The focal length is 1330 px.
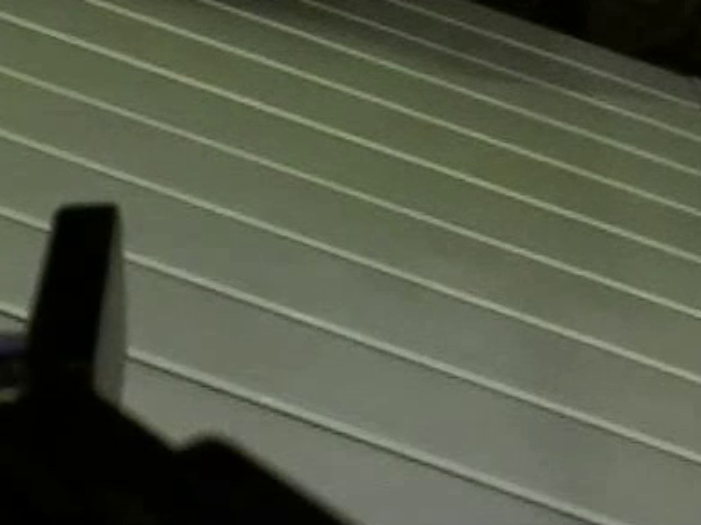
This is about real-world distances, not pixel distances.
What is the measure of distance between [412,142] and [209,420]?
0.339m

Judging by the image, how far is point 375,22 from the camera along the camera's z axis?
1005 mm

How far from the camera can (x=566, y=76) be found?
104.6 cm

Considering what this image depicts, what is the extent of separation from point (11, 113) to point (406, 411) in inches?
10.52

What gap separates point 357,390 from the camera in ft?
1.969

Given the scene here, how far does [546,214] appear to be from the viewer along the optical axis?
0.821 metres

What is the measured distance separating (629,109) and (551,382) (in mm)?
427

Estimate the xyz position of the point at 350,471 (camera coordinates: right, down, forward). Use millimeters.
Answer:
(-1, 84, 551)

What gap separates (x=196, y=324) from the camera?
59.5 centimetres

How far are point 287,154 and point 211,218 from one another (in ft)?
0.334

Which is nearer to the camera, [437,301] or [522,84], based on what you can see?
[437,301]

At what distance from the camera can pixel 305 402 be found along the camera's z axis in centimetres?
57.9

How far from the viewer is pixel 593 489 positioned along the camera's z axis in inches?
23.72

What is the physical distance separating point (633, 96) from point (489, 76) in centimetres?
13.7

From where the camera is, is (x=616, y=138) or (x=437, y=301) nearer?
(x=437, y=301)

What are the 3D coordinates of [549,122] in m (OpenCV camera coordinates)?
(0.140, -0.101, 0.950)

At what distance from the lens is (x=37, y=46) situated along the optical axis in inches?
30.45

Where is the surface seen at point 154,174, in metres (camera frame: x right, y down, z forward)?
(-0.104, -0.046, 0.695)

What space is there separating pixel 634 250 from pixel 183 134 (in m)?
0.282

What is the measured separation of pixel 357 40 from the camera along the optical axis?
960 mm
